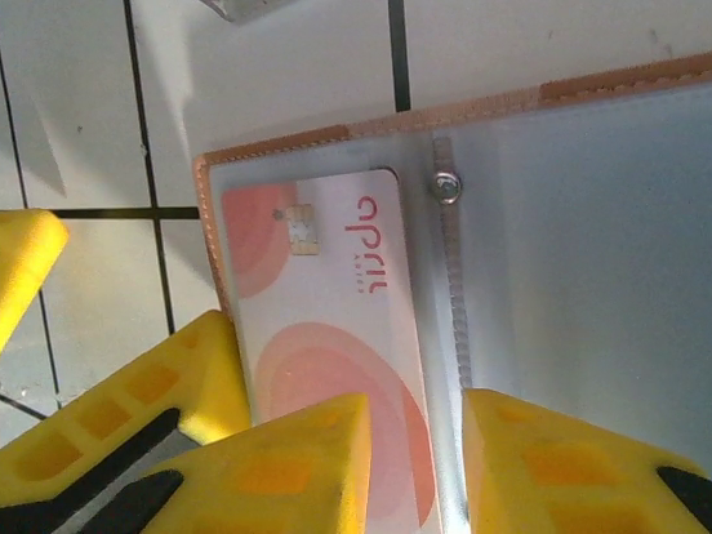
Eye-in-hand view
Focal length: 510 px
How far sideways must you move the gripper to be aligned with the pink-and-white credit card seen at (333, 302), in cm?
1.8 cm to the left.

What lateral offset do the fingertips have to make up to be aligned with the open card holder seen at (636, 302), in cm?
3.8 cm to the right.

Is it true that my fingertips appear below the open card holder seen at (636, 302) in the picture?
Yes.

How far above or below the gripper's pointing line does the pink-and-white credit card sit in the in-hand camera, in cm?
0.7 cm up.

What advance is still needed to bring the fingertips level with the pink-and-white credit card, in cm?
2.7 cm.

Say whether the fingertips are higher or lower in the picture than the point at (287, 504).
Higher.

